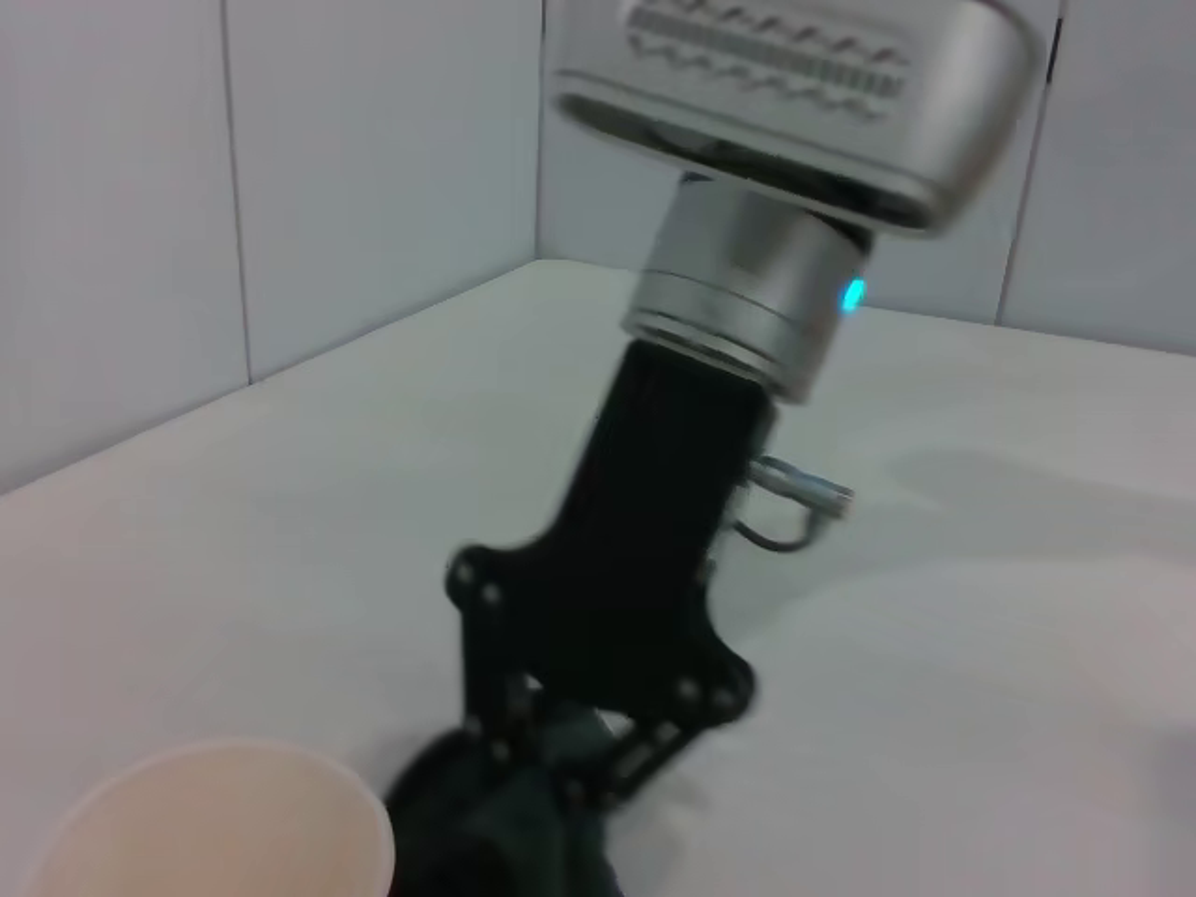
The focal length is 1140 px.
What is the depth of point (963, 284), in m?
0.887
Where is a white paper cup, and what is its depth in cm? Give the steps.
Pixel: (221, 817)
Edge pixels: (66, 818), (387, 818)
Size in pixels = 387 - 66 = 321 px
Physical size ≈ 6.6 cm
Depth = focal length × physical size / size in pixels = 1140 × 6.6 / 321 = 23.4 cm
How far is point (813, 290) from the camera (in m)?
0.277
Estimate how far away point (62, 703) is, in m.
0.394
